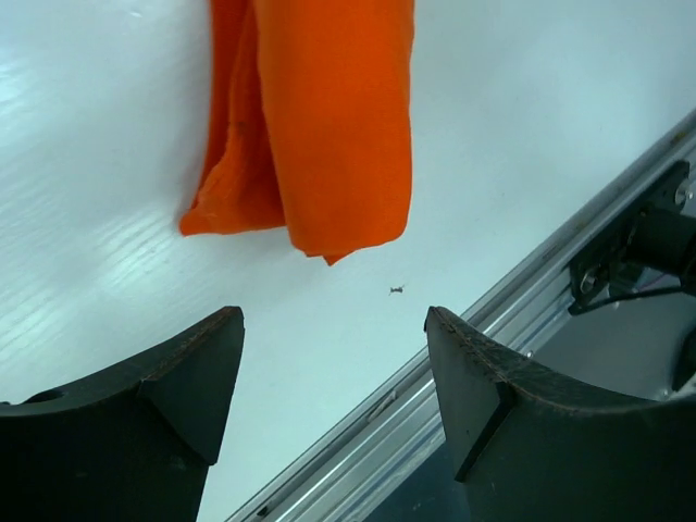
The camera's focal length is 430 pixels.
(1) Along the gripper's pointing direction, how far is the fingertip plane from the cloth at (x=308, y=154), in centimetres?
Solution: approximately 6.2 centimetres
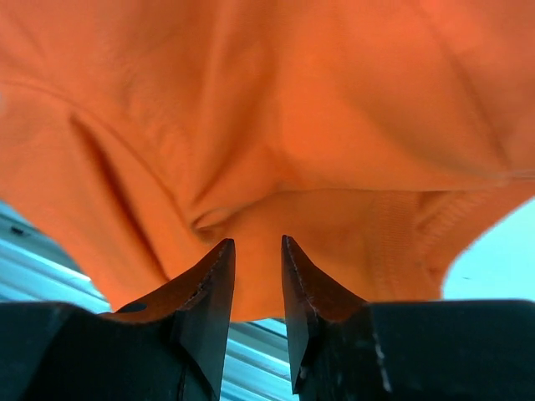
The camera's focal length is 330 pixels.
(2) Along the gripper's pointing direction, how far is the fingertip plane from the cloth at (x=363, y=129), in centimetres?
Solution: approximately 4.2 centimetres
